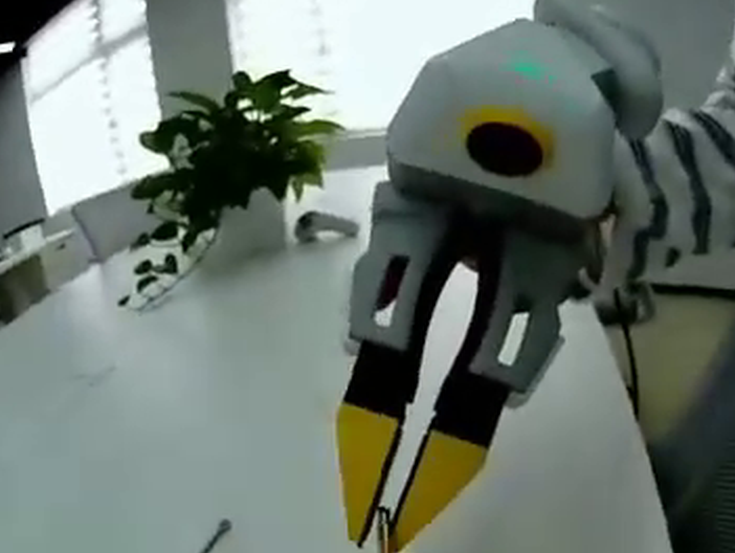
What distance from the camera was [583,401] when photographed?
311 mm

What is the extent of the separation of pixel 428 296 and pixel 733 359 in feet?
0.68

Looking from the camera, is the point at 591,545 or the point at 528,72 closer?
the point at 528,72

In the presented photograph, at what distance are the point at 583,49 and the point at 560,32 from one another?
0.033 feet

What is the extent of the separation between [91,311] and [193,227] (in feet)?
0.87

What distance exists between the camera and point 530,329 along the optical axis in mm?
145

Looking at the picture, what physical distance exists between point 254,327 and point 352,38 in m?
2.23

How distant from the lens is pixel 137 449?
0.33m

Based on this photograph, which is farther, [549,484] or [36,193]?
[36,193]

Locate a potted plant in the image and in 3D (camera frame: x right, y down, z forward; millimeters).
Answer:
(229,166), at (-252, -211, 778)

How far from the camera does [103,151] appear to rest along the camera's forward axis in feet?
10.02

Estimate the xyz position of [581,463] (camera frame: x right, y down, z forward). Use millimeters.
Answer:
(144, 119, 250)

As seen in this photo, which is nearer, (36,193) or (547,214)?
(547,214)

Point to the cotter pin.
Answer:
(386,537)

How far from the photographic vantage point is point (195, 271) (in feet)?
2.67

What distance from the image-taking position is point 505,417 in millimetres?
307

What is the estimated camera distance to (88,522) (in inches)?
9.77

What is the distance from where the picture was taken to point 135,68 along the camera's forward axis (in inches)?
106.69

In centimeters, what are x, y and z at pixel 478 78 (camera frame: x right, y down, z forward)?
(2.9, -5.5, 11.0)
